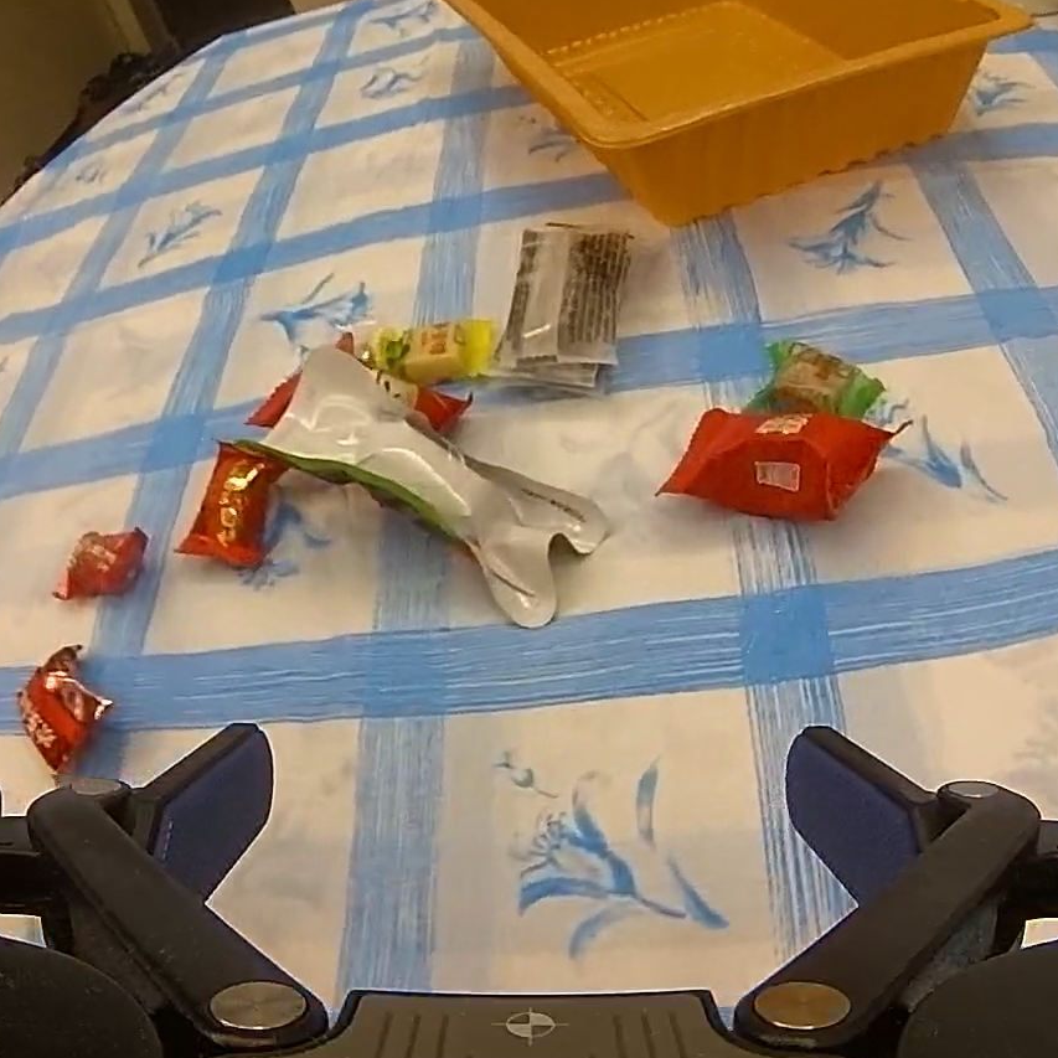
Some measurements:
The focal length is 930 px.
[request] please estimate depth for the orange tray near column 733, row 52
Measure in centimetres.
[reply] I'd say 48.2 centimetres.
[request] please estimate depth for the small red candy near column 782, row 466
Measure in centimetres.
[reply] I'd say 26.5 centimetres.
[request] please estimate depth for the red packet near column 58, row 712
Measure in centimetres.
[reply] I'd say 27.8 centimetres.
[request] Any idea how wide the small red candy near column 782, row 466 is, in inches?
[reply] 1.2 inches wide.
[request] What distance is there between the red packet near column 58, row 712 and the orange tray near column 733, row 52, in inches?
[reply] Looks like 18.8 inches.
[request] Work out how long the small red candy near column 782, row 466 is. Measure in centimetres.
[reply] Somewhere around 5.9 centimetres.
